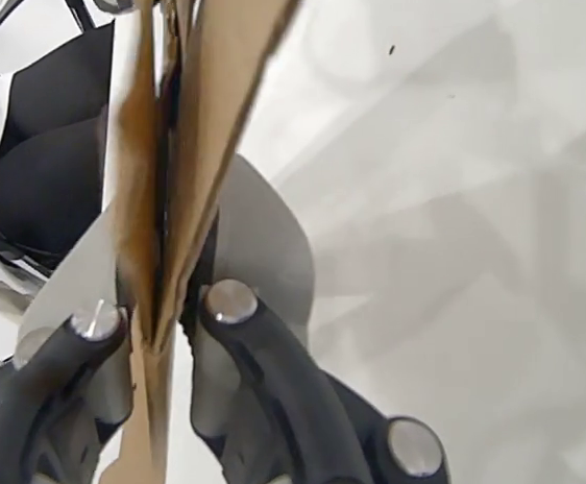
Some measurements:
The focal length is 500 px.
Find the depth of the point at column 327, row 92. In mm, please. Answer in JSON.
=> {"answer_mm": 257}
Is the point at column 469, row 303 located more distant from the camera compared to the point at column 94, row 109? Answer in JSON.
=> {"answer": false}
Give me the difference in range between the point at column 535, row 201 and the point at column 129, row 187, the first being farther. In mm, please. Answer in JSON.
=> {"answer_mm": 102}
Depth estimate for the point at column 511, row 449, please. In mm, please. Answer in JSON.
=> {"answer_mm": 170}
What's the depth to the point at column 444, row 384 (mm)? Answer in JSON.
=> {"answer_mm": 188}
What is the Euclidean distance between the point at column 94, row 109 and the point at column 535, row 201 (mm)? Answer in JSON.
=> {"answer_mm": 620}
